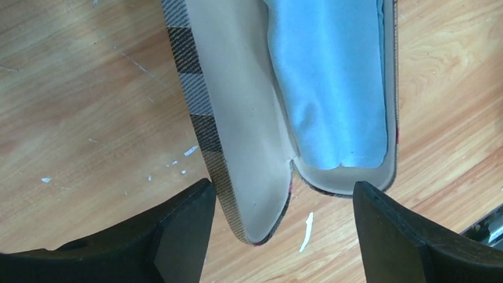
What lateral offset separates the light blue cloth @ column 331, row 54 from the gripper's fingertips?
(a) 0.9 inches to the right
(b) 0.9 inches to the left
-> a
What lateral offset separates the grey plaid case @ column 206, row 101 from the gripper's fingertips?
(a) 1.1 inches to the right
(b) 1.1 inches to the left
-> b
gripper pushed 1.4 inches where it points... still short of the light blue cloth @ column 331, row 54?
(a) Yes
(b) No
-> a
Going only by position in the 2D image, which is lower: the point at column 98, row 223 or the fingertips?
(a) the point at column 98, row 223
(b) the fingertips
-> a
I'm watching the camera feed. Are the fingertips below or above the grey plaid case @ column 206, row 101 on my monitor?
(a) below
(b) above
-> a
